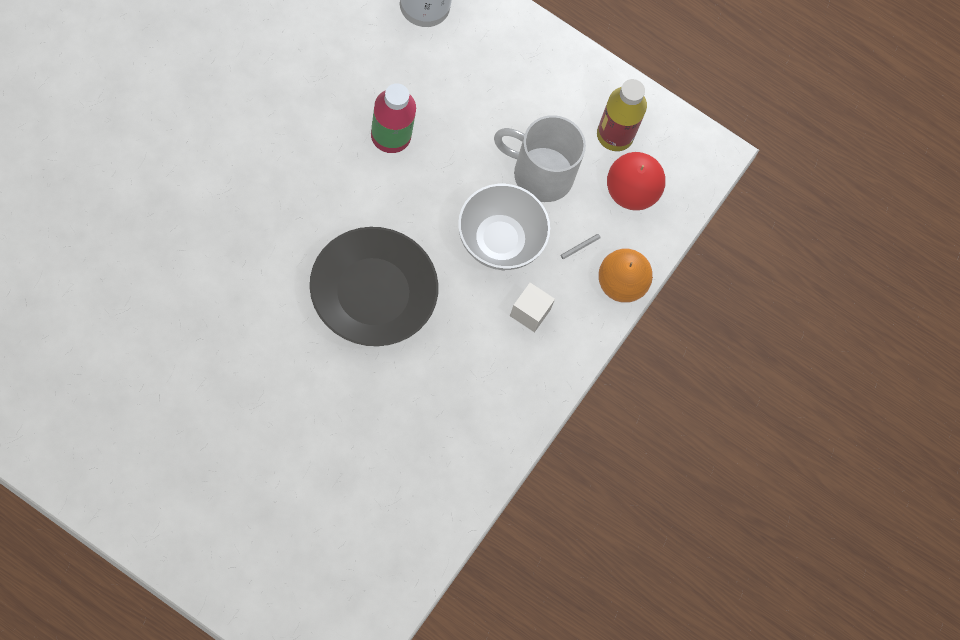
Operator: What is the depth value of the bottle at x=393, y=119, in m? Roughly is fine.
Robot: roughly 2.3 meters
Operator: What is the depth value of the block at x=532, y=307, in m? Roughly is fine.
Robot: roughly 2.3 meters
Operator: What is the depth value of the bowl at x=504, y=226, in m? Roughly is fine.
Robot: roughly 2.4 meters
